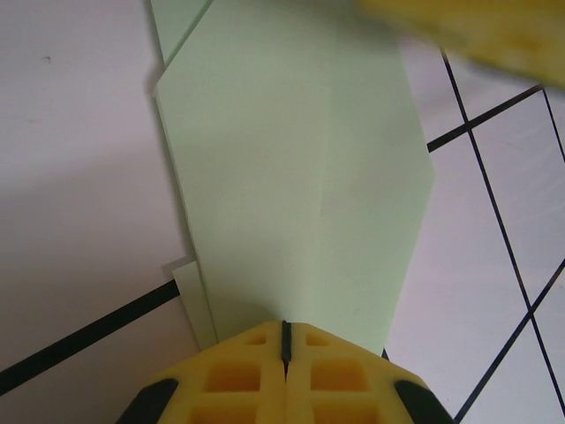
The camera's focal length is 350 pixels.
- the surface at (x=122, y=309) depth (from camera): 7.8 centimetres
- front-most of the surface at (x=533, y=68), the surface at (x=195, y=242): the surface at (x=533, y=68)
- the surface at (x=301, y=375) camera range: 6.6 centimetres
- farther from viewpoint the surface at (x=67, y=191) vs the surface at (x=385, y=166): the surface at (x=385, y=166)
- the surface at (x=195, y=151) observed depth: 9.1 centimetres
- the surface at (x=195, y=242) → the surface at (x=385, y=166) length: 7.7 centimetres
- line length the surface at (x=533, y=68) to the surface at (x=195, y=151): 7.5 centimetres
